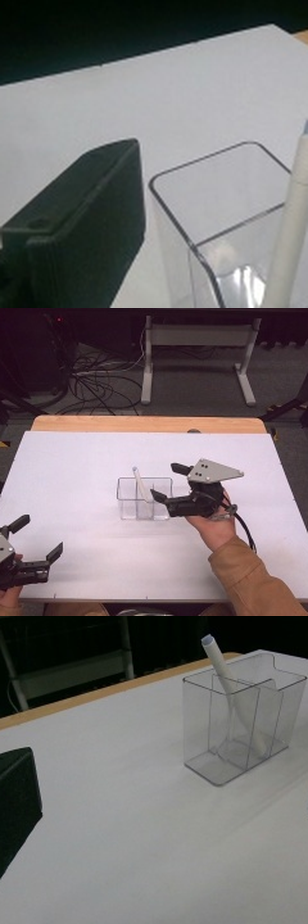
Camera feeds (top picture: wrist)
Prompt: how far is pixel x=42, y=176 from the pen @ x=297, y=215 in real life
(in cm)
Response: I get 25.0 centimetres.

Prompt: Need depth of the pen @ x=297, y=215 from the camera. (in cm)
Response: The camera is 18.1 centimetres from the pen @ x=297, y=215.

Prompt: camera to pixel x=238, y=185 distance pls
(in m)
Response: Maybe 0.228 metres.

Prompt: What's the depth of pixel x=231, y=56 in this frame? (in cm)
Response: It's about 53.8 centimetres away.

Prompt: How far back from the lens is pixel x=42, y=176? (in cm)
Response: Roughly 38.3 centimetres from the viewpoint.

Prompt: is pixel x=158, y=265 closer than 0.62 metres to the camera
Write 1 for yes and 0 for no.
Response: 1

